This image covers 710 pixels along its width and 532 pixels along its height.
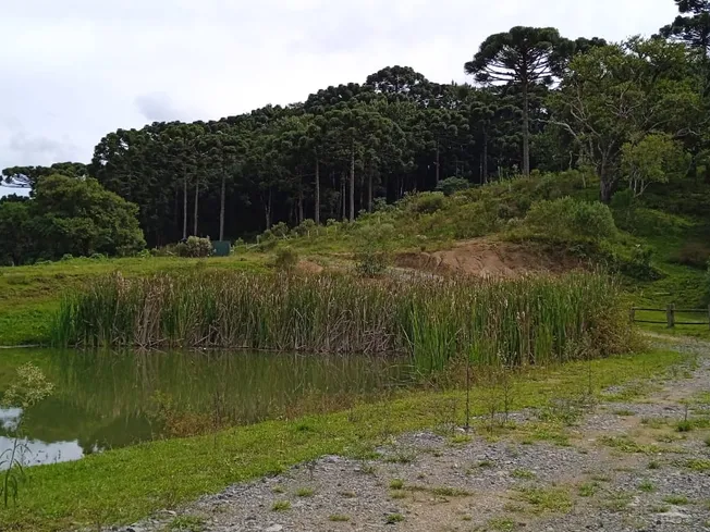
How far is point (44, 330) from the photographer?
2296 cm

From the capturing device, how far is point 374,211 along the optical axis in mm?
53634

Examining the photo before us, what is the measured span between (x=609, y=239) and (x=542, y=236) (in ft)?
9.59

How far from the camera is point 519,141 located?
5958cm

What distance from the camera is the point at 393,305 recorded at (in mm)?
19037

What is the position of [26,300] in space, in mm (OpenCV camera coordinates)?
(-11400, 1209, 26012)

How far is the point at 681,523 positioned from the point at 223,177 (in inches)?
2285

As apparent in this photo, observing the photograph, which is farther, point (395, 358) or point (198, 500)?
point (395, 358)

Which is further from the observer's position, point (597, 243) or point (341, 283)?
point (597, 243)

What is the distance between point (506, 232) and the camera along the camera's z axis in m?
35.4

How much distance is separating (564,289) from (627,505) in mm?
11026

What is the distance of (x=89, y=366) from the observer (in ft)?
59.3

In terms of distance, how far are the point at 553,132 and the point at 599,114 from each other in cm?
900

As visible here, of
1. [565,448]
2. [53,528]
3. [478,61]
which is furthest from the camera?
[478,61]

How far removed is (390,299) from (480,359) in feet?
17.5

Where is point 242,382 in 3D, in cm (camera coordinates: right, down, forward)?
(-233, 240, 1548)

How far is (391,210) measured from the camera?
4864cm

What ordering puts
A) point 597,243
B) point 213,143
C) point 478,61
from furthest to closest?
1. point 213,143
2. point 478,61
3. point 597,243

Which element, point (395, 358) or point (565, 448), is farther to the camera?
point (395, 358)

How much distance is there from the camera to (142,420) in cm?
1190

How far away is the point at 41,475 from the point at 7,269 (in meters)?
27.7

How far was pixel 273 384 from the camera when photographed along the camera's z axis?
49.8 feet

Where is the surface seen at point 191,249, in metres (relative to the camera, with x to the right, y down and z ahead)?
(-8.84, -0.88, 40.45)
